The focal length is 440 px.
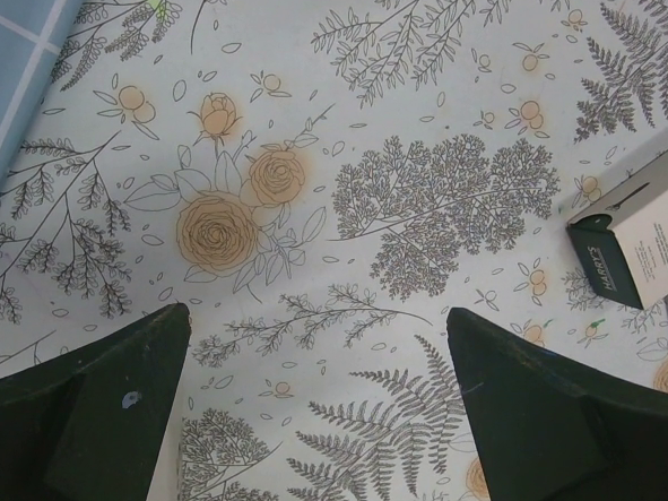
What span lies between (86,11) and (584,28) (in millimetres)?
246

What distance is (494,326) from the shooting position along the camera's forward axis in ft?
0.399

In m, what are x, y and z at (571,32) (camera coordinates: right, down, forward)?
(0.126, -0.116, 0.240)

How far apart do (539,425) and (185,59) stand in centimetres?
19.7

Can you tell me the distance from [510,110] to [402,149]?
6.4cm

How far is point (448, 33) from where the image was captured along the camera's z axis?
225 mm

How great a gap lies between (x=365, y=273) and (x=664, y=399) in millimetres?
171

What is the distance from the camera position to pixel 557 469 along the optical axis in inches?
3.21

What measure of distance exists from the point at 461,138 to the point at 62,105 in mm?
192

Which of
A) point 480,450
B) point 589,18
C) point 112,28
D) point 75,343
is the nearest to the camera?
point 480,450

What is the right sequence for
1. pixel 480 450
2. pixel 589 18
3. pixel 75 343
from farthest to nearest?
1. pixel 589 18
2. pixel 75 343
3. pixel 480 450

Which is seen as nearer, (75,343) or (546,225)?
(75,343)

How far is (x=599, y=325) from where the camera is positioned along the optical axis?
0.935 feet

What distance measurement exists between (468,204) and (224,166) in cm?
13.2

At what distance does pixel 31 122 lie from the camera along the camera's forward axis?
7.47 inches

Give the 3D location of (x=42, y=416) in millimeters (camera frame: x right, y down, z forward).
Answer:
(-48, 27, 70)

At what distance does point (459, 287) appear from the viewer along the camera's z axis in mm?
256

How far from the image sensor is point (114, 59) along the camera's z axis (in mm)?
193

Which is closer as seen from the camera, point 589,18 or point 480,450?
point 480,450

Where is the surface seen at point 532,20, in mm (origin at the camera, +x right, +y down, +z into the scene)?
(103, -119, 234)

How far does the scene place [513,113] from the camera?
24.1cm

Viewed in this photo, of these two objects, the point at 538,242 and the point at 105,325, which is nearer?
the point at 105,325

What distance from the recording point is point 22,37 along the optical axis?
0.557ft
